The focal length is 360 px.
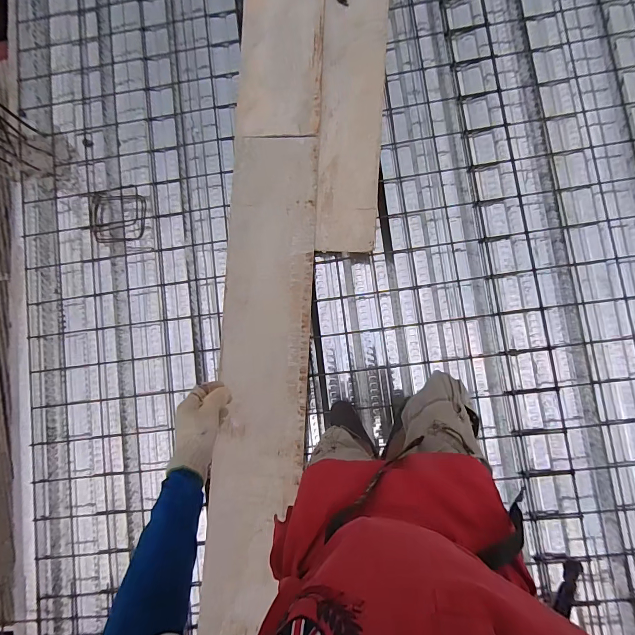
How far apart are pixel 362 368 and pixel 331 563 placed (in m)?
1.169

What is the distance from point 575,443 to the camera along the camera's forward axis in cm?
135.1

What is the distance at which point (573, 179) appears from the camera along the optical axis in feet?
4.567

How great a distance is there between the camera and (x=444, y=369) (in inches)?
54.34

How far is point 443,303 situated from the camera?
4.754 ft

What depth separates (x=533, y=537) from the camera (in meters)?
1.290

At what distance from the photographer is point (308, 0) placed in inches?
59.82

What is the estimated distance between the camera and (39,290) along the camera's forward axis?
1.569 meters

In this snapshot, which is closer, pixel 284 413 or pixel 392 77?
pixel 284 413

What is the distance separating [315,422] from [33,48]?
2157mm

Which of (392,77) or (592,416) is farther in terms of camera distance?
(392,77)

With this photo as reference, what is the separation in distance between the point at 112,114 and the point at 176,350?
3.706ft

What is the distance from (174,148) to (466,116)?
126.3cm

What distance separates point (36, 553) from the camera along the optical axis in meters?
1.479

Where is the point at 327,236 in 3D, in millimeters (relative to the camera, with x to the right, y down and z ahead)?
(40, -321, 1417)

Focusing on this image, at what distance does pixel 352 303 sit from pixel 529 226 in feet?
2.570

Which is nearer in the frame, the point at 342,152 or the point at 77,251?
the point at 342,152

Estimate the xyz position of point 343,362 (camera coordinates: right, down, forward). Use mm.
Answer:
(102, 178, 1401)

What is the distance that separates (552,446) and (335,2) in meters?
1.977

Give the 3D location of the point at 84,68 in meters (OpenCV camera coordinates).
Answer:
(-1.081, -1.156, 1.656)

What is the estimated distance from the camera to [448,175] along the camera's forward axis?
4.919 feet
